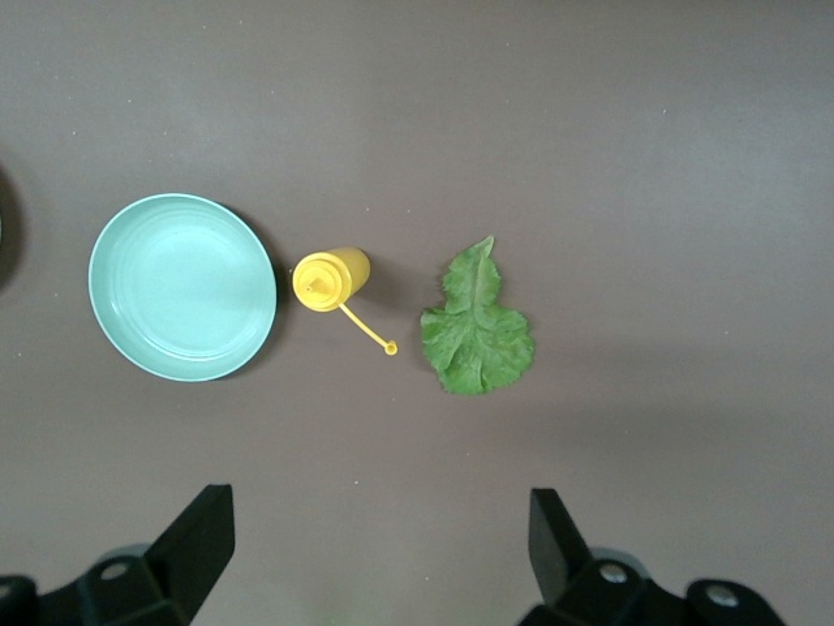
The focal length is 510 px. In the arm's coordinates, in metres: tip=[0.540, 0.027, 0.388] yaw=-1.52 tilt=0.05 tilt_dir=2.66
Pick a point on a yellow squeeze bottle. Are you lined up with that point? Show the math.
Yellow squeeze bottle: at (330, 279)
Going straight down, the gripper lands at: (416, 311)
Offset right in the image ≈ -0.064 m
Offset up in the image ≈ 0.049 m
Image right, in the arm's axes = (cos(yaw), sin(yaw)) = (cos(-1.52), sin(-1.52)) = (0.051, -0.999)
Image up, in the arm's axes = (-sin(yaw), cos(yaw)) = (0.999, 0.051)
Move = offset right · image right + offset up · image up = -0.064 · (0.051, -0.999) + 0.049 · (0.999, 0.051) = (0.046, 0.066) m
New position = tip + move = (0.540, 0.027) + (0.046, 0.066) = (0.586, 0.093) m
Length of the move = √(0.046² + 0.066²) = 0.080 m
Lined up (within 0.02 m)? 0.080 ≥ 0.02, so no
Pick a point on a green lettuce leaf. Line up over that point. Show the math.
Green lettuce leaf: at (477, 333)
Going straight down, the gripper lands at: (416, 311)
Offset right in the image ≈ 0.065 m
Offset up in the image ≈ -0.021 m
Image right, in the arm's axes = (cos(yaw), sin(yaw)) = (cos(-1.52), sin(-1.52)) = (0.051, -0.999)
Image up, in the arm's axes = (-sin(yaw), cos(yaw)) = (0.999, 0.051)
Move = offset right · image right + offset up · image up = 0.065 · (0.051, -0.999) + (-0.021) · (0.999, 0.051) = (-0.018, -0.066) m
New position = tip + move = (0.540, 0.027) + (-0.018, -0.066) = (0.522, -0.039) m
Length of the move = √((-0.018)² + (-0.066)²) = 0.068 m
Already lined up (within 0.02 m)? 0.068 ≥ 0.02, so no
